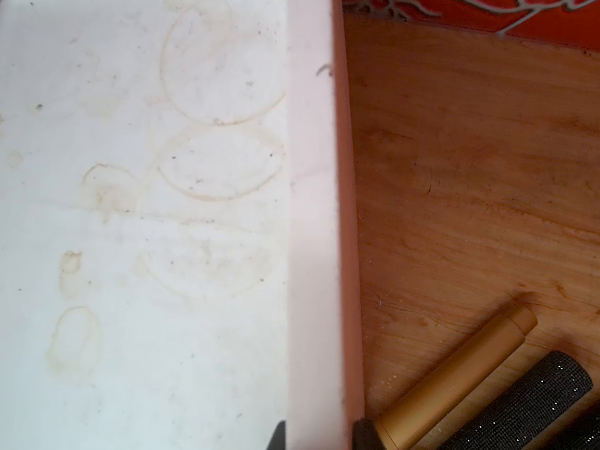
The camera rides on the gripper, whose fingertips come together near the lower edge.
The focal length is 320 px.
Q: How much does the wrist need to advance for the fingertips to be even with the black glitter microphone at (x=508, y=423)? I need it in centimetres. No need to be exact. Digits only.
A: 14
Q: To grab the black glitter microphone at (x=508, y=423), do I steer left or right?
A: right
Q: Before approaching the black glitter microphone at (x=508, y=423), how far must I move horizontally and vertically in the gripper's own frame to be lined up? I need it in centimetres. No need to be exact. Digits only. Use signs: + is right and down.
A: (16, 17)
